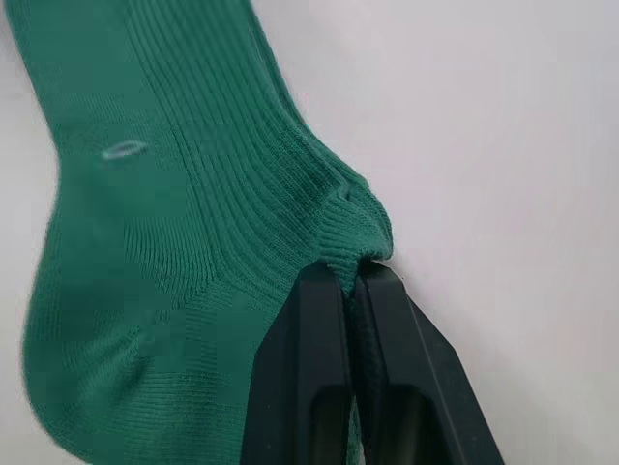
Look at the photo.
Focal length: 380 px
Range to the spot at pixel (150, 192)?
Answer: 123 millimetres
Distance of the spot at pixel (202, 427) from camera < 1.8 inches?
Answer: no
